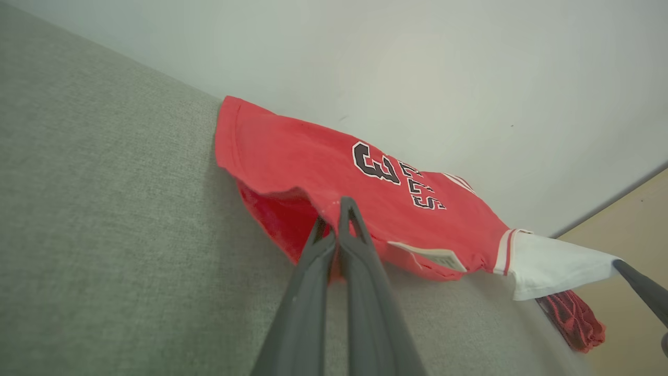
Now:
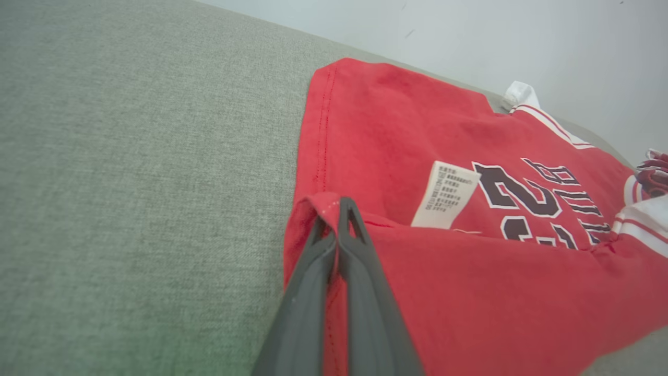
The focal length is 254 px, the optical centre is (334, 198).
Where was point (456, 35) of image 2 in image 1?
[376, 140]
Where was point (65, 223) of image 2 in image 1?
out of view
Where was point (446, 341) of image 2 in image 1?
out of view
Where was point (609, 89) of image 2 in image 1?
[487, 198]
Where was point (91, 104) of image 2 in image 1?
out of view
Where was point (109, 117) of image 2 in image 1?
out of view
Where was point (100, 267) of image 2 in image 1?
out of view
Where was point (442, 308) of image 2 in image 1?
out of view
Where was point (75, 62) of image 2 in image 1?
out of view
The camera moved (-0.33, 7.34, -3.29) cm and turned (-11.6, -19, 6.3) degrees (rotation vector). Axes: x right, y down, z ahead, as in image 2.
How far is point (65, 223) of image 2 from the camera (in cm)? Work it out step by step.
Match in image 1: out of view, so can't triangulate
Depth ≈ 9.7 cm
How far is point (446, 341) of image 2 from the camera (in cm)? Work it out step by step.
Match in image 1: out of view, so can't triangulate
Depth ≈ 11.4 cm
